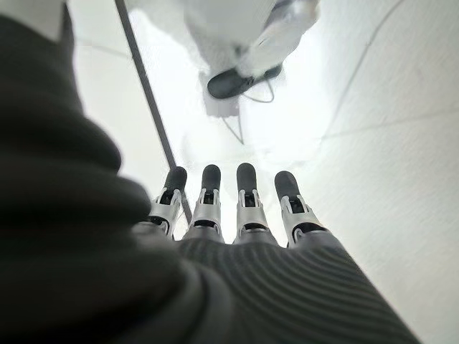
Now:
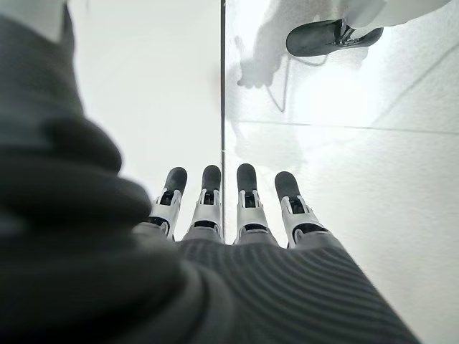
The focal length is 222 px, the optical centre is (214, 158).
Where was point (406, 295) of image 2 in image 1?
[387, 291]
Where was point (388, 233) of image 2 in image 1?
[347, 235]
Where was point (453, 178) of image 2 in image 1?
[377, 169]
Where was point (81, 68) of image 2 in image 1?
out of view
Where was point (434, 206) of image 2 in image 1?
[373, 197]
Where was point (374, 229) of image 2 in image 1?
[334, 234]
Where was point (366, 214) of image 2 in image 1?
[321, 222]
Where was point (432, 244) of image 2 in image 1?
[387, 233]
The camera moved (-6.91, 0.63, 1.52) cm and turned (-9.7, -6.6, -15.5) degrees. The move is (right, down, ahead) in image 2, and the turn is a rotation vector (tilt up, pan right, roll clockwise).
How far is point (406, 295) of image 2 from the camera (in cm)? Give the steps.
Match in image 1: (387, 291)
Lens distortion: too large to triangulate
Depth by eye ~ 57.5 cm
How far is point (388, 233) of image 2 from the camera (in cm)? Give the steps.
Match in image 1: (347, 235)
Lens distortion: too large to triangulate
Depth by eye ~ 55.0 cm
